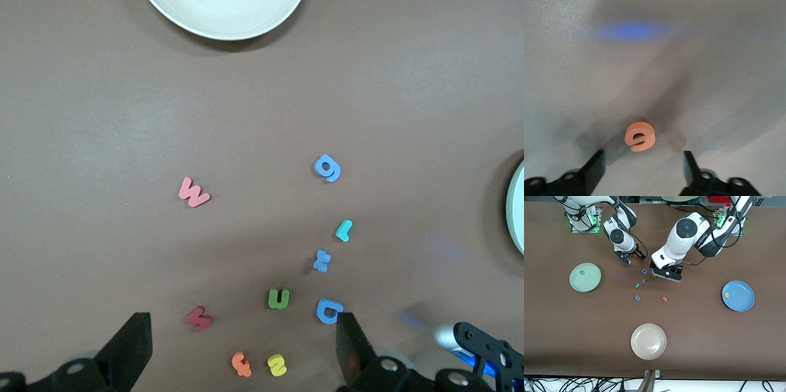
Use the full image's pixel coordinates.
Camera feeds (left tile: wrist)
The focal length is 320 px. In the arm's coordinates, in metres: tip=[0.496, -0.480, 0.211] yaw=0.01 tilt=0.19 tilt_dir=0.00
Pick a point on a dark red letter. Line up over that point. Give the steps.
Dark red letter: pixel (199, 317)
Where the gripper would land: (221, 235)
Gap right in the picture ~ -0.029 m
Gap up in the picture ~ -0.095 m
Picture right, in the arm's axes = (cos(yaw), sin(yaw)) = (cos(0.01), sin(0.01)) = (1.000, 0.010)
Picture up, in the arm's axes = (-sin(yaw), cos(yaw)) = (-0.010, 1.000)
Move = gap right * picture right + gap up * picture up = -0.029 * (1.000, 0.010) + (-0.095) * (-0.010, 1.000) = (-0.028, -0.095) m
Goal = tip + move = (0.496, -0.480) + (-0.028, -0.095) = (0.468, -0.575) m
Length of the move = sqrt((-0.028)**2 + (-0.095)**2) = 0.099 m
Lined up already (within 0.02 m)? 0.099 >= 0.02, so no
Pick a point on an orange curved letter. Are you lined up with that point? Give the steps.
Orange curved letter: pixel (241, 362)
Where the gripper would land: (221, 235)
Gap right in the picture ~ 0.018 m
Gap up in the picture ~ -0.157 m
Picture right, in the arm's axes = (cos(yaw), sin(yaw)) = (cos(0.01), sin(0.01)) = (1.000, 0.010)
Picture up, in the arm's axes = (-sin(yaw), cos(yaw)) = (-0.010, 1.000)
Move = gap right * picture right + gap up * picture up = 0.018 * (1.000, 0.010) + (-0.157) * (-0.010, 1.000) = (0.020, -0.157) m
Goal = tip + move = (0.496, -0.480) + (0.020, -0.157) = (0.516, -0.637) m
Length of the move = sqrt(0.020**2 + (-0.157)**2) = 0.158 m
Lined up (within 0.02 m)? 0.158 >= 0.02, so no
